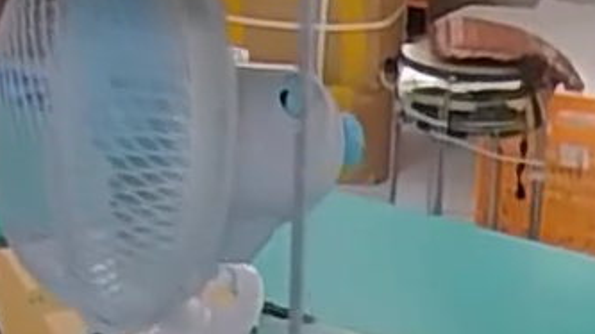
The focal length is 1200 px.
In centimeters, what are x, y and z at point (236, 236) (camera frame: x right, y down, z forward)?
(-3.3, 3.8, 65.7)

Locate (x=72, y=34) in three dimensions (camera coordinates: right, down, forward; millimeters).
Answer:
(-108, -64, 586)

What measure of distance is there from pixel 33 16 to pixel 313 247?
42.3cm

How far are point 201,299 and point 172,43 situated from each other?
229mm

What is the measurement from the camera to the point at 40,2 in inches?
23.04

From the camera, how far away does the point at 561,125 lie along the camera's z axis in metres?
2.607

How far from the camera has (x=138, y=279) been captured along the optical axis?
2.113 feet

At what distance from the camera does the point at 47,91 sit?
622mm

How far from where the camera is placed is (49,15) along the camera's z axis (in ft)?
1.934

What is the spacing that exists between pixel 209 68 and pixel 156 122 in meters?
0.035

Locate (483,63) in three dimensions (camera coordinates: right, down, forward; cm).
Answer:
(35.6, -19.8, 228.2)

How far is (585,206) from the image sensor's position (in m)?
2.710

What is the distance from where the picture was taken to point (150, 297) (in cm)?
63.9

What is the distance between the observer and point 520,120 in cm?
231.6

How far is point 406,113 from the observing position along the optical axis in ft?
7.869
